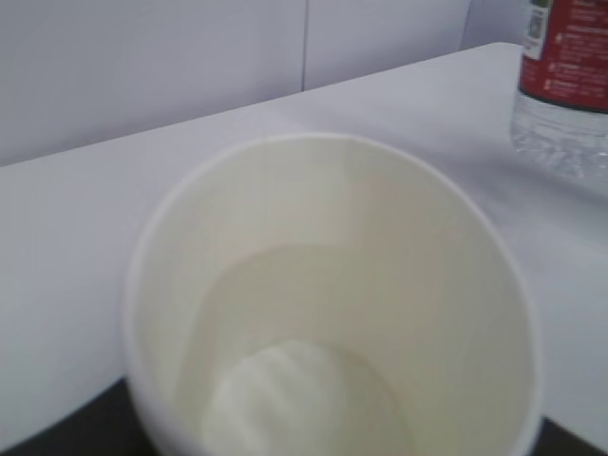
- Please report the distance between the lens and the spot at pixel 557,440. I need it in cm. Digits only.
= 6.9
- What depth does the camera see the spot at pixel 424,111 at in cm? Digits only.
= 43.1
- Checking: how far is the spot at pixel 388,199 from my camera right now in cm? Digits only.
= 11.3
